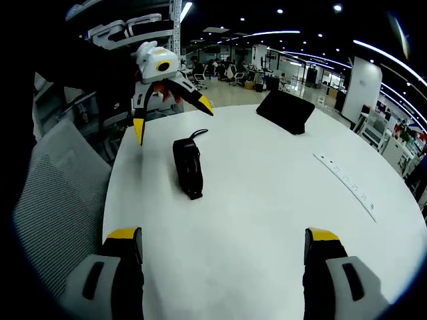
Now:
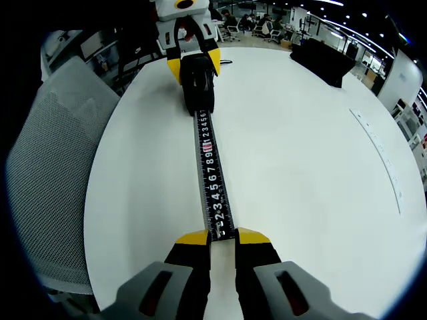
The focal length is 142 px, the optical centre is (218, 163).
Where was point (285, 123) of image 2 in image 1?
[259, 189]
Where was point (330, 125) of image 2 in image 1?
[296, 177]
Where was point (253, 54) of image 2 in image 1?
[224, 116]
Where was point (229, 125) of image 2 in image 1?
[217, 200]
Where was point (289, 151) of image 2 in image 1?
[265, 211]
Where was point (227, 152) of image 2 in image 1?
[219, 222]
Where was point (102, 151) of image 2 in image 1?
[109, 224]
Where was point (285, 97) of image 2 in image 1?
[256, 162]
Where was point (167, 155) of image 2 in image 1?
[174, 230]
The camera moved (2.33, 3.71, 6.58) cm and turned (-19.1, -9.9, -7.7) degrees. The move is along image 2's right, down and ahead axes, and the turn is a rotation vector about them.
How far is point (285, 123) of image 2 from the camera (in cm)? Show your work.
Same point in image 1: (259, 189)
Lens distortion: too large to triangulate
Depth ≈ 19.3 cm
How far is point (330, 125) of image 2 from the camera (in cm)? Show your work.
Same point in image 1: (296, 177)
Lens distortion: too large to triangulate
Depth ≈ 19.3 cm
